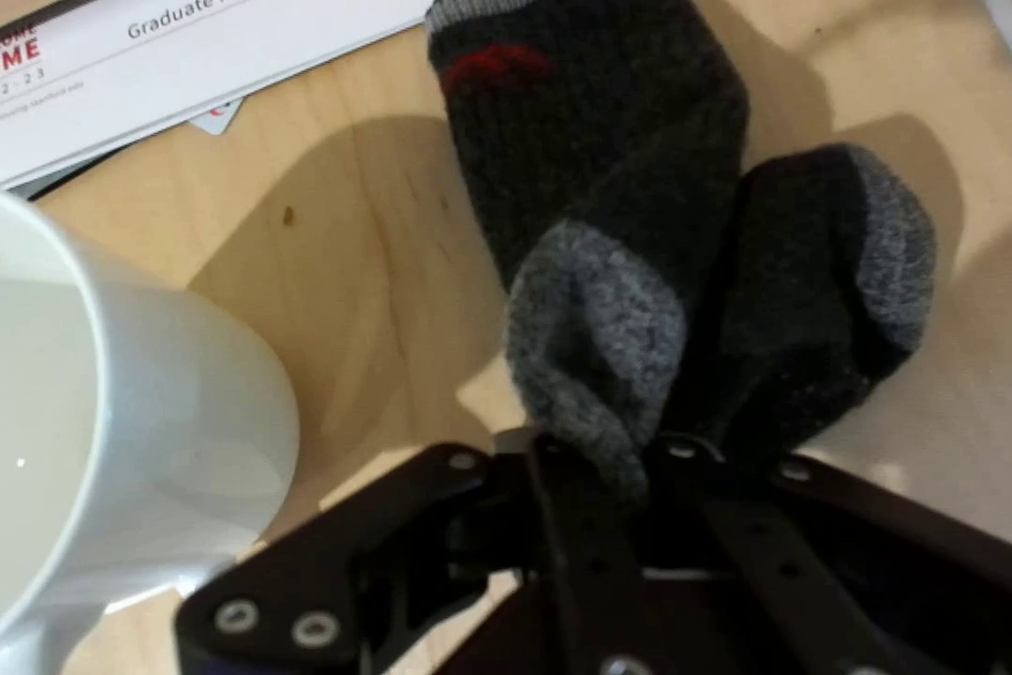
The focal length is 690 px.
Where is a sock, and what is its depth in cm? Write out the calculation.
Position in the image: (591, 85)
Endpoints: (495, 260), (731, 200)
Apparent size = √((731 − 495)² + (260 − 200)²) = 244 px
Physical size ≈ 6.3 cm
Distance = focal length × physical size ÷ apparent size = 690 × 6.3 ÷ 244 = 17.8 cm
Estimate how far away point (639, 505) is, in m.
0.123
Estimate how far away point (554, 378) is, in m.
0.133
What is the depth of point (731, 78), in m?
0.188
